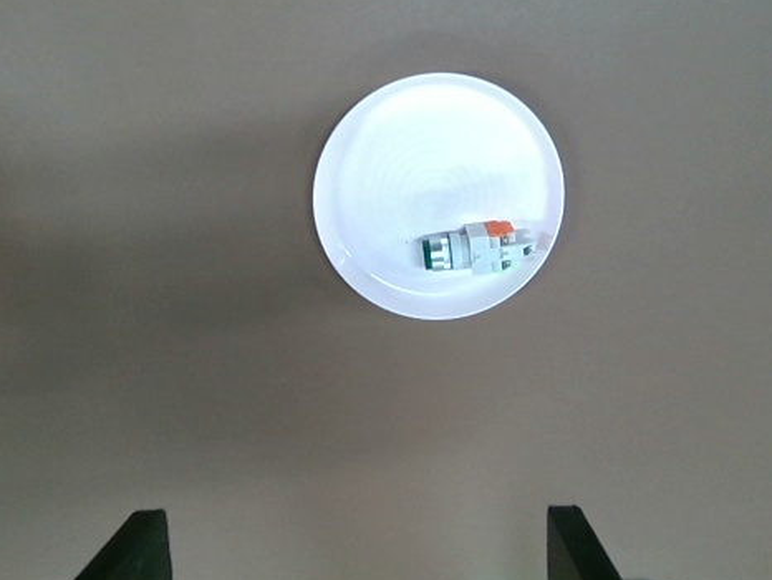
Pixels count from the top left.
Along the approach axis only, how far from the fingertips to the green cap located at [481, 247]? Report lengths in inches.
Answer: Along the gripper's pointing direction, the green cap located at [481, 247] lies ahead of the fingertips by 12.1in.
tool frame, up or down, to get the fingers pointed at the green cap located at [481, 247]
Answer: For pointing at the green cap located at [481, 247], the required vertical shift in the gripper's frame is up.
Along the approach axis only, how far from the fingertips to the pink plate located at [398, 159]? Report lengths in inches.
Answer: Along the gripper's pointing direction, the pink plate located at [398, 159] lies ahead of the fingertips by 12.7in.
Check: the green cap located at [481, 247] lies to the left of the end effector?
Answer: No.
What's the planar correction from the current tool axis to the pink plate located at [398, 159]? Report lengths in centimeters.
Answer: The in-plane displacement from the gripper axis to the pink plate located at [398, 159] amounts to 1.2cm to the right and 11.6cm up.
